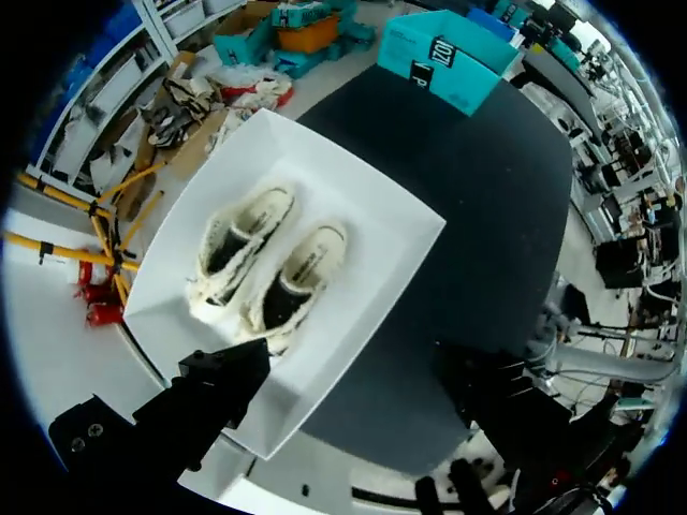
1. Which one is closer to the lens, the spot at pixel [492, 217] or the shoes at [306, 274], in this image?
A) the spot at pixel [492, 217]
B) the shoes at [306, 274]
B
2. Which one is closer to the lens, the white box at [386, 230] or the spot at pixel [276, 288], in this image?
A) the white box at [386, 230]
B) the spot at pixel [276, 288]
B
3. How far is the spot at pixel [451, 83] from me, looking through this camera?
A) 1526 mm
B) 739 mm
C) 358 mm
C
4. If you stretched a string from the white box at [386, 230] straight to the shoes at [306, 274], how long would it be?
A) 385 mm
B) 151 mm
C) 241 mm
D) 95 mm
B
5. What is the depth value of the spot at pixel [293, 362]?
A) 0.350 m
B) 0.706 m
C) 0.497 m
A
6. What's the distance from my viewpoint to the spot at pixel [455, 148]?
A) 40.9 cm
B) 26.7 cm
A
